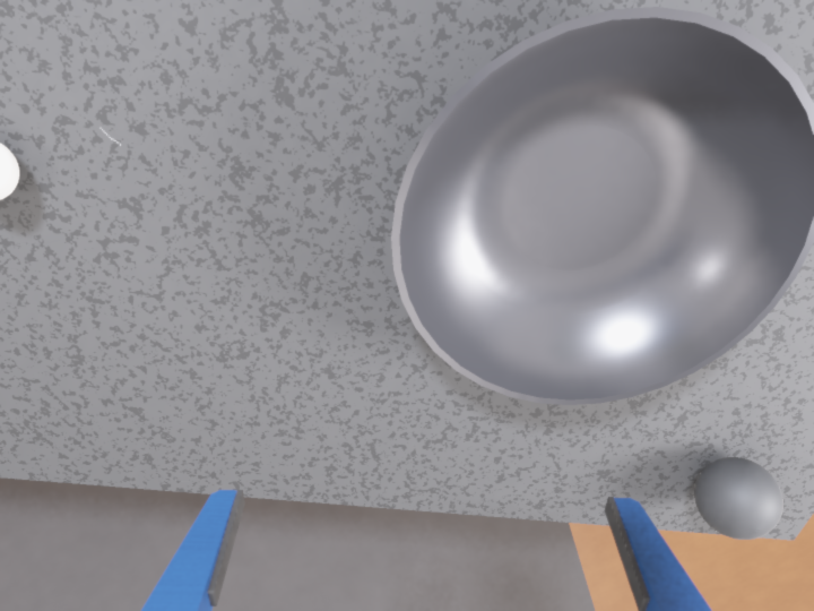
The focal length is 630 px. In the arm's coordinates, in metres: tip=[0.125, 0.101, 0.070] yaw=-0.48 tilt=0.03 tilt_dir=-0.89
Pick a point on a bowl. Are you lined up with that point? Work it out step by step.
Bowl: at (607, 206)
Spot straight below the gripper: (408, 255)
Gap right in the picture ≈ 0.085 m
Gap up in the picture ≈ 0.009 m
Picture right, in the arm's axes = (cos(yaw), sin(yaw)) = (cos(-0.48), sin(-0.48)) = (0.887, -0.462)
Picture up, in the arm's axes = (-sin(yaw), cos(yaw)) = (0.462, 0.887)
Move = gap right × picture right + gap up × picture up = 0.085 × (0.887, -0.462) + 0.009 × (0.462, 0.887) = (0.080, -0.031) m
Goal = tip + move = (0.125, 0.101) + (0.080, -0.031) = (0.205, 0.070) m
Length of the move = √(0.080² + (-0.031)²) = 0.086 m
Lined up (within 0.02 m)? 0.086 ≥ 0.02, so no
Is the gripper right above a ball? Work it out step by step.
Ball: at (738, 498)
Spot straight below the gripper: (408, 255)
Gap right in the picture ≈ 0.174 m
Gap up in the picture ≈ -0.137 m
Picture right, in the arm's axes = (cos(yaw), sin(yaw)) = (cos(-0.48), sin(-0.48)) = (0.887, -0.462)
Picture up, in the arm's axes = (-sin(yaw), cos(yaw)) = (0.462, 0.887)
Move = gap right × picture right + gap up × picture up = 0.174 × (0.887, -0.462) + (-0.137) × (0.462, 0.887) = (0.091, -0.202) m
Goal = tip + move = (0.125, 0.101) + (0.091, -0.202) = (0.216, -0.101) m
Length of the move = √(0.091² + (-0.202)²) = 0.222 m
Lined up (within 0.02 m)? 0.222 ≥ 0.02, so no
